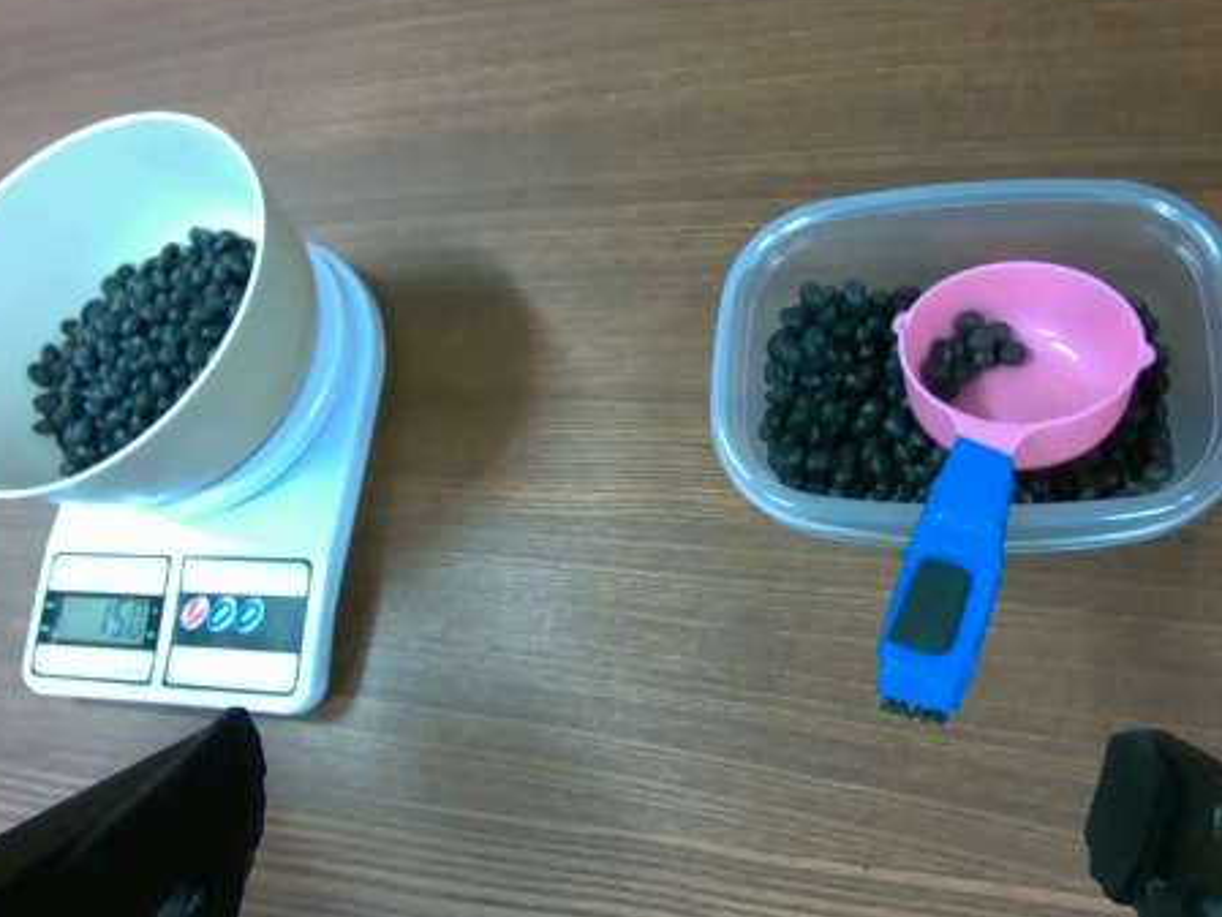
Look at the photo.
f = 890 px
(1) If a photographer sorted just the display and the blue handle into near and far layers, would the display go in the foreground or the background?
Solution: The background
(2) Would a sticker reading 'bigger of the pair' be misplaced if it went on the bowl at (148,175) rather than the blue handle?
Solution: No
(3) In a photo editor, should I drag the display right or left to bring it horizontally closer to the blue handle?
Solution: Right
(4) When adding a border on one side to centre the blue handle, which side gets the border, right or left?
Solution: Right
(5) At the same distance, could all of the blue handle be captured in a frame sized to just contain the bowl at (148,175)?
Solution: Yes
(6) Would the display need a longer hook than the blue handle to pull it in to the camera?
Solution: Yes
